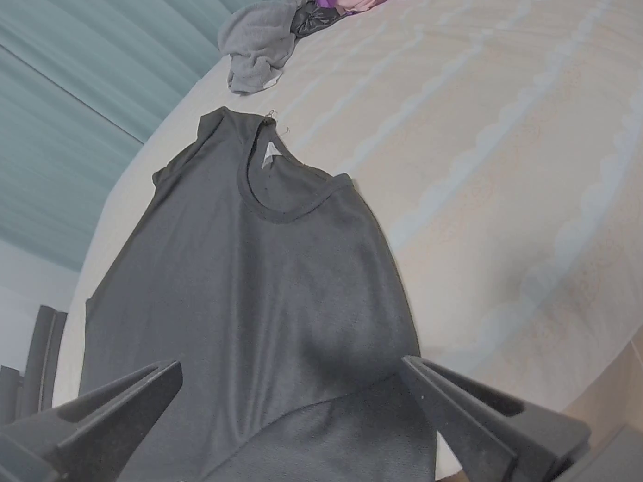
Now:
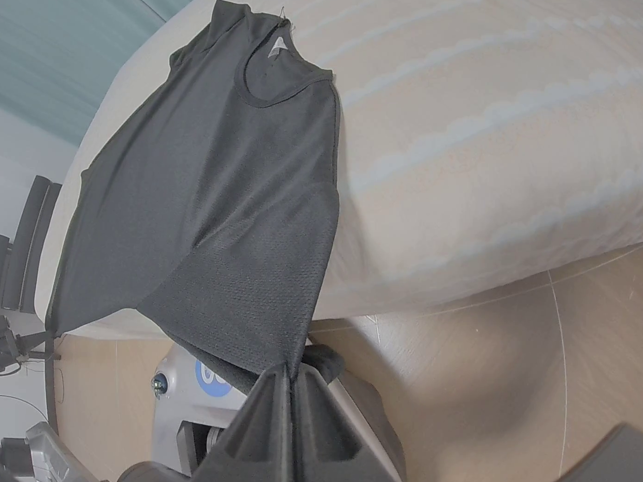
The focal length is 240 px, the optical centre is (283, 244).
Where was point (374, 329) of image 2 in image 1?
hidden
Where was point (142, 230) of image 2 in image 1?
[166, 424]
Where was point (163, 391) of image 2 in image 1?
out of view
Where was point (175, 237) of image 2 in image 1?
[216, 447]
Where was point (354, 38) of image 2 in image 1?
[370, 135]
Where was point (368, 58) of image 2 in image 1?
[404, 161]
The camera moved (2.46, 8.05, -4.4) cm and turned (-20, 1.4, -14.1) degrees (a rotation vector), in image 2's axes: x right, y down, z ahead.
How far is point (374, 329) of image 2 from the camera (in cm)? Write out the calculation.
In image 1: hidden, so can't triangulate
Estimated depth ≈ 49.4 cm
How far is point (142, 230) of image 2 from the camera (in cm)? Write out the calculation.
In image 1: (166, 424)
Lens distortion: too large to triangulate
Estimated depth ≈ 25.3 cm
